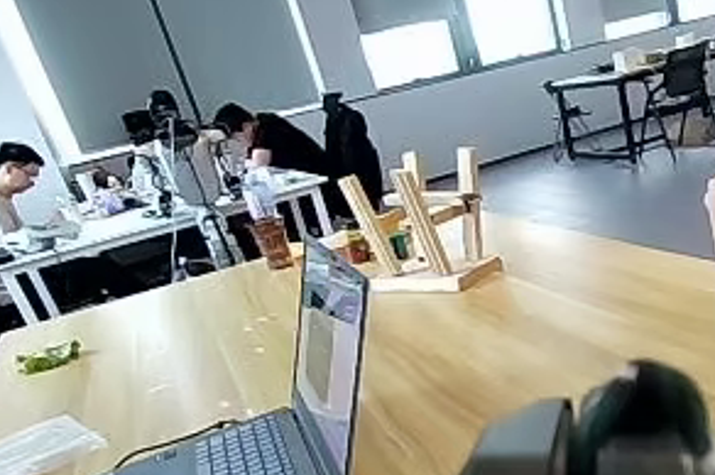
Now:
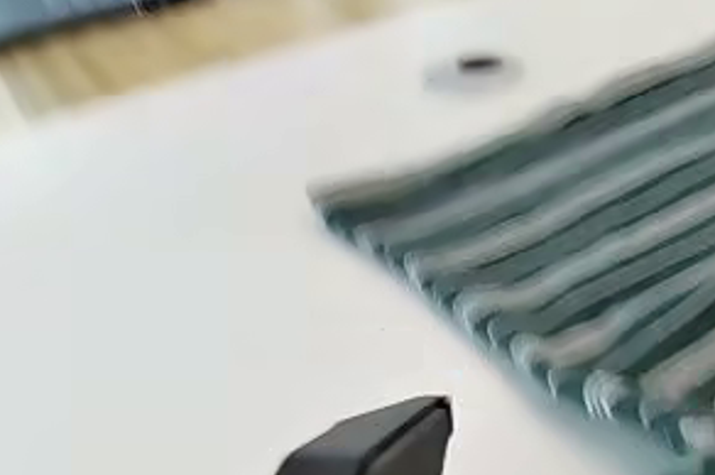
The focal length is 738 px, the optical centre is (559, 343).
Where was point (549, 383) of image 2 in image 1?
out of view
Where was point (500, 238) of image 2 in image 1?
out of view
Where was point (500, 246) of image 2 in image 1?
out of view
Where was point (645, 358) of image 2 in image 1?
out of view
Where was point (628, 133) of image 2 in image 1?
out of view
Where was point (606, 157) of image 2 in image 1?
out of view
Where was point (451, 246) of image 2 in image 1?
out of view
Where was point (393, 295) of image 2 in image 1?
out of view
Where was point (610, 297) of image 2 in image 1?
out of view
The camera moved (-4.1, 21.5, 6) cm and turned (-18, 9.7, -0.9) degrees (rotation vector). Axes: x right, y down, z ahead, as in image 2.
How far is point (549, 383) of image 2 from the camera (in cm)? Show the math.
Same point in image 1: out of view, so can't triangulate
Estimated depth ~ 23.1 cm
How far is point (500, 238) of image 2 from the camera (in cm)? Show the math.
Same point in image 1: out of view, so can't triangulate
Estimated depth ~ 28.9 cm
